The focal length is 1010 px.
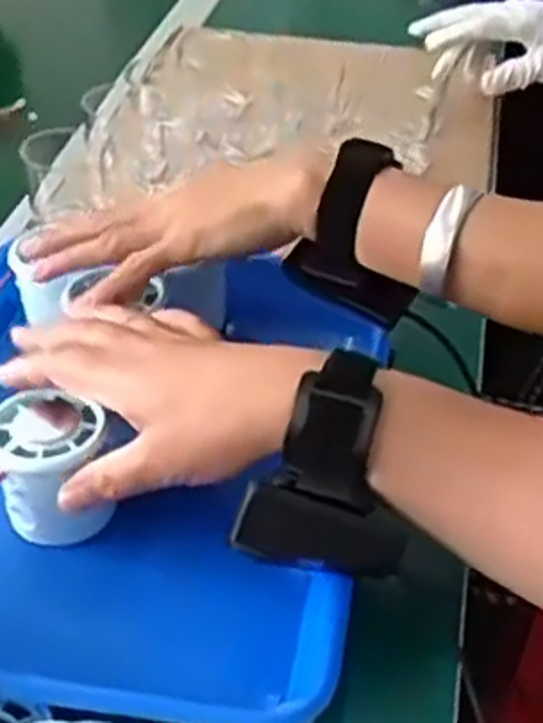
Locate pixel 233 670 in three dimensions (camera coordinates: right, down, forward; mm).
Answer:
(-20, 157, 508)

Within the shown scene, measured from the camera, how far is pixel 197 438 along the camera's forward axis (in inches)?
16.72

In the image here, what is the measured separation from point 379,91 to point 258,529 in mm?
493

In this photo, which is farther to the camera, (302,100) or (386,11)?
(386,11)

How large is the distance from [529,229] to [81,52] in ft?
3.85

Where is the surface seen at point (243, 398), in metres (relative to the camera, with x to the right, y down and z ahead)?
(-0.011, 0.016, 0.421)

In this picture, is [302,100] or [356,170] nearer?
[356,170]

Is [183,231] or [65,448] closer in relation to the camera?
[65,448]

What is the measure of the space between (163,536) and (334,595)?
10.7cm

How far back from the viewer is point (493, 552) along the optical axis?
1.375ft

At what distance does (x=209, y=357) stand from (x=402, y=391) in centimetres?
8.8

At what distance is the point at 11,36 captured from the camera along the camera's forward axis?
5.212 feet

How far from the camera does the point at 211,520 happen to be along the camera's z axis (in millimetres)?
503

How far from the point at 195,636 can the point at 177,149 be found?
388 millimetres

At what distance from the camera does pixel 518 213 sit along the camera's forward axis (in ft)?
1.62

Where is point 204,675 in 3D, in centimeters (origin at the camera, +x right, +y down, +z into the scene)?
(-3.4, 15.9, 50.7)

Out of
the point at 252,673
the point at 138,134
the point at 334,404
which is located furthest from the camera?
the point at 138,134

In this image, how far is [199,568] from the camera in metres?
0.51

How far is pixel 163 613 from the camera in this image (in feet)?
1.66

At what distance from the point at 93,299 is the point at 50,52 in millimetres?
1115

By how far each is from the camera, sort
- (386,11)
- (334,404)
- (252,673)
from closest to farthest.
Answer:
(334,404) < (252,673) < (386,11)

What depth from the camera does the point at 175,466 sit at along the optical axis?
431 millimetres

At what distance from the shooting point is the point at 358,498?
0.42 meters
